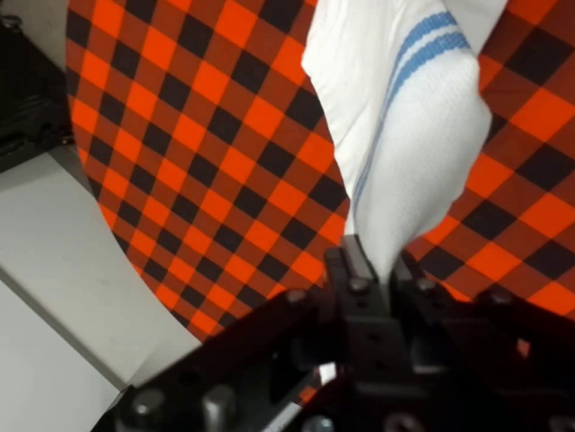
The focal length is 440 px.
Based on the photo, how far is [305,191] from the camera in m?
0.577

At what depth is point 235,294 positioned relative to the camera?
71.9 centimetres

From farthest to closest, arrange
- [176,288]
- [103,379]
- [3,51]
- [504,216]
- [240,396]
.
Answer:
[3,51], [103,379], [176,288], [504,216], [240,396]

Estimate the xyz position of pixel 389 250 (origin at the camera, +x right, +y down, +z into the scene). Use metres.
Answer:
(0.035, 0.012, 0.150)

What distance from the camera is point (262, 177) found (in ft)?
1.946

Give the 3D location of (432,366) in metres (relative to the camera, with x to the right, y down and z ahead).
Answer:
(0.035, 0.036, 0.107)

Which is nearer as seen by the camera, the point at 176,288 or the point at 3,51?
the point at 176,288

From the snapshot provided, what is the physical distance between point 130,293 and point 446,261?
132.8cm

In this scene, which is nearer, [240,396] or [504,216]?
[240,396]

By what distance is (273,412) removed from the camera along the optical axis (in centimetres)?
11.1

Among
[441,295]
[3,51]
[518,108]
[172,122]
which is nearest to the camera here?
[441,295]

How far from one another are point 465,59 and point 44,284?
1.570 metres

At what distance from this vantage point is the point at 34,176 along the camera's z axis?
5.358ft

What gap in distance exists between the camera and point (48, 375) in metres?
1.290

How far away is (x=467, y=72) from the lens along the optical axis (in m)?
0.154

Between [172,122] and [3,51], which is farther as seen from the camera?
[3,51]

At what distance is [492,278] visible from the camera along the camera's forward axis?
0.530 meters

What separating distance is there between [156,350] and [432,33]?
5.133 feet

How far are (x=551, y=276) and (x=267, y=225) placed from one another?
35.5 centimetres

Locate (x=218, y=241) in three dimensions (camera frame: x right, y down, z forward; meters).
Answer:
(-0.106, 0.039, 0.679)

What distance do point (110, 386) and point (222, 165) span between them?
109.2 centimetres

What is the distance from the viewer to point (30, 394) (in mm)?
1237

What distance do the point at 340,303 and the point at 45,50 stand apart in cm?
190.5
